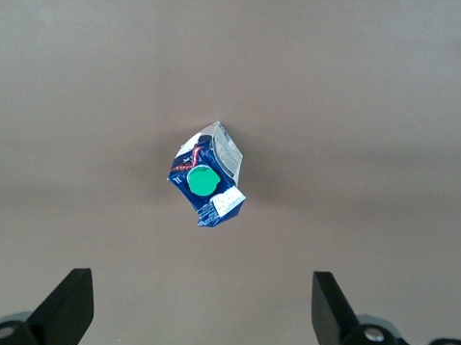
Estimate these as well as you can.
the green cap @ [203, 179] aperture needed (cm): 3.3
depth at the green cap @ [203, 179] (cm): 39.7
